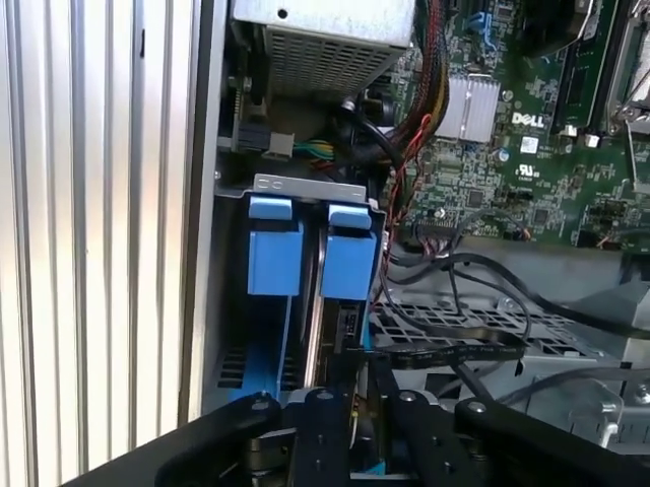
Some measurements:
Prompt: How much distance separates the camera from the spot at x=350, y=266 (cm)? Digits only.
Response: 16.5

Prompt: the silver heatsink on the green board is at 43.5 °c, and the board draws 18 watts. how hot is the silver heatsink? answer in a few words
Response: 43.5 °c

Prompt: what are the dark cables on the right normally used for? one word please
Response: connecting

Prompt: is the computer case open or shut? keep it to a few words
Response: it's open

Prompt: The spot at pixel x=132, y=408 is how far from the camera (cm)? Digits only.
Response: 31.5

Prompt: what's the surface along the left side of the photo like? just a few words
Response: ribbed silver metal

